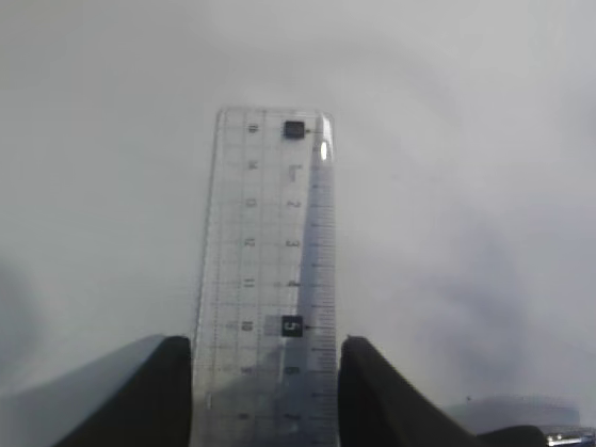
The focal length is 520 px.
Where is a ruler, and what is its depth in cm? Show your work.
Position in the image: (266, 370)
Opposite edges: (199, 306), (333, 311)
Size in pixels = √((333 - 199)² + (311 - 306)²) = 134 px
Real size ≈ 3.3 cm
Depth = focal length × real size / size in pixels = 520 × 3.3 / 134 = 12.8 cm
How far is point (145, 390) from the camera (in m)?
0.093
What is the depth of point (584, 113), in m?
0.148
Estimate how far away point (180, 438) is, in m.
0.108
